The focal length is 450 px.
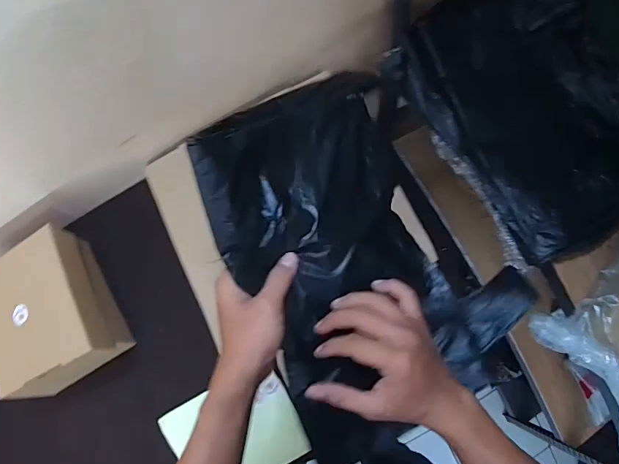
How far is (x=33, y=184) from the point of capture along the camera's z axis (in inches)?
23.51

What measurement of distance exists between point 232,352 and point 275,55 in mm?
473

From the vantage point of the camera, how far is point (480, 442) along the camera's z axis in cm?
35.9

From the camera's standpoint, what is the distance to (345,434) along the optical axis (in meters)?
0.430

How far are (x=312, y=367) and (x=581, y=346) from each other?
1.208ft

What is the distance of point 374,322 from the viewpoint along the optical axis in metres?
0.387

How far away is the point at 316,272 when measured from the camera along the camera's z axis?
42.3 centimetres

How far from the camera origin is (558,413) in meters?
0.823

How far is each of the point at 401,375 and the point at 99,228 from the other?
609 millimetres

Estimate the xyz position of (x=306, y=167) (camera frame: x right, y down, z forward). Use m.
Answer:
(-0.002, -0.062, 0.429)

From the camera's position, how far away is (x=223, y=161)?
34.6 centimetres

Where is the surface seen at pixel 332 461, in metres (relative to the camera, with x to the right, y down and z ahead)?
(0.029, 0.238, 0.424)

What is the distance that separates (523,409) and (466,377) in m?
0.850

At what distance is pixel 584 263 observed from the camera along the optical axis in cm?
56.7

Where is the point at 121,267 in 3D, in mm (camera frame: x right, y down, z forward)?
(-332, 65, 748)

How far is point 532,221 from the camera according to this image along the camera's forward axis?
56.1cm

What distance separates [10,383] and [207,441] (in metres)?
0.392
